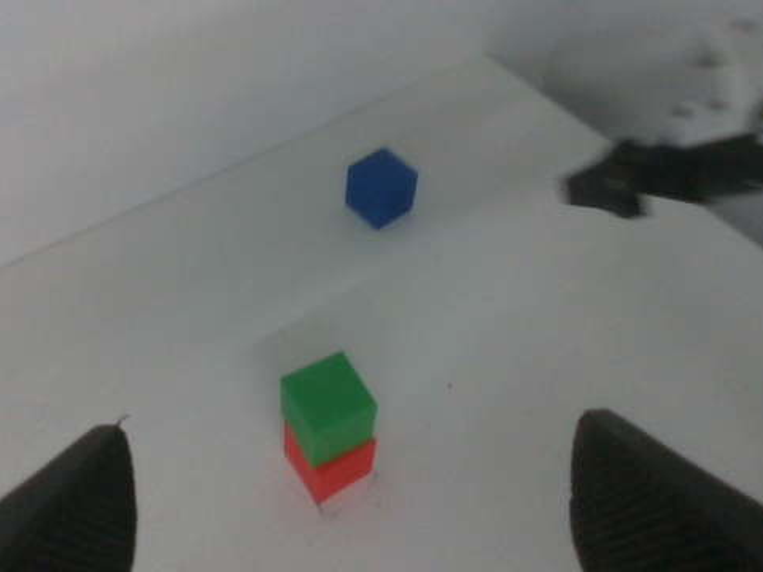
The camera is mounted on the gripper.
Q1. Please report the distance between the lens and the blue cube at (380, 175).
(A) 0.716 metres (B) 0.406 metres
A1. A

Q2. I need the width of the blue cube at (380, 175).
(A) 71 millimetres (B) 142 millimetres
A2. A

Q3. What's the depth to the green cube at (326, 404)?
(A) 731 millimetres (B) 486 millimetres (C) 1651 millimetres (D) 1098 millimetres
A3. B

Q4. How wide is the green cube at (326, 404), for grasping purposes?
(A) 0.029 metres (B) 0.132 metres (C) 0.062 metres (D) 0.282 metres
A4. C

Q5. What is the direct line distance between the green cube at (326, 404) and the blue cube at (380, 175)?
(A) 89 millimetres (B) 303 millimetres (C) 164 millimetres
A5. B

